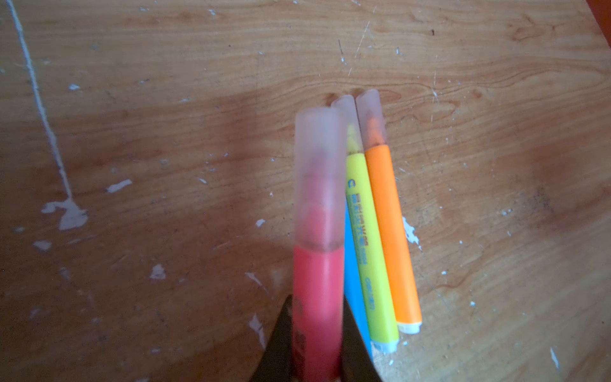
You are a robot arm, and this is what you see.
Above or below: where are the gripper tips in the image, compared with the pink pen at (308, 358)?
Above.
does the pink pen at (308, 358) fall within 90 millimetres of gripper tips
Yes.
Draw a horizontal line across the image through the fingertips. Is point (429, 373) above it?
No.
